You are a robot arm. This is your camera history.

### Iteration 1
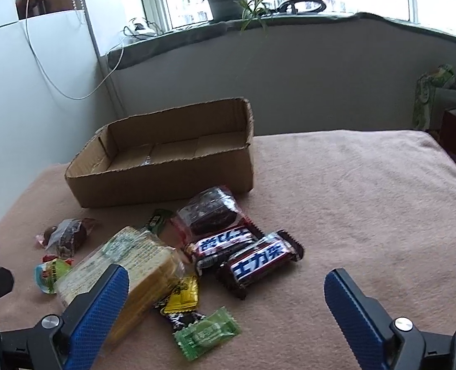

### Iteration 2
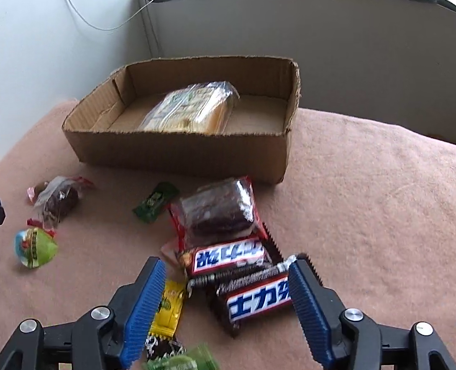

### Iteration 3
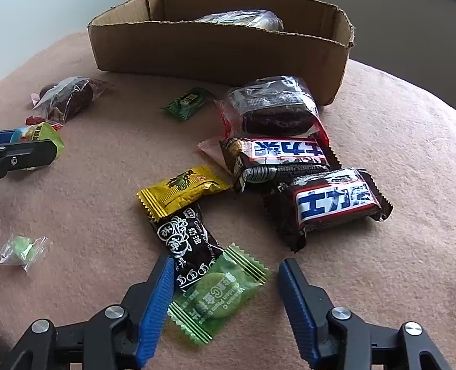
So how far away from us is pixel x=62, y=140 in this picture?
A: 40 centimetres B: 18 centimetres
B: 18 centimetres
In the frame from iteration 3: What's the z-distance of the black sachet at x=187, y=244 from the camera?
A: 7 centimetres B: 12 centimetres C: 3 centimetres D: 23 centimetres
B: 12 centimetres
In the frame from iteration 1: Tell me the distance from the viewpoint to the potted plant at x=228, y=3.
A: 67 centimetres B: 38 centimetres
A: 67 centimetres
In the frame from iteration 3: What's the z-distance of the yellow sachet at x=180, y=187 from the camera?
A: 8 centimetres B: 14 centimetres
B: 14 centimetres
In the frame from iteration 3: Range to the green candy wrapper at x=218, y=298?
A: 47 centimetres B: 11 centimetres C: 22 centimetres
B: 11 centimetres
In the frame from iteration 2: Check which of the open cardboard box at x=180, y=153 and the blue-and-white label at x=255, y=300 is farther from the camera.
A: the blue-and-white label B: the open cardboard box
B: the open cardboard box
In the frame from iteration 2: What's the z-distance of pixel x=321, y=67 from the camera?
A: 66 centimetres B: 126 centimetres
A: 66 centimetres
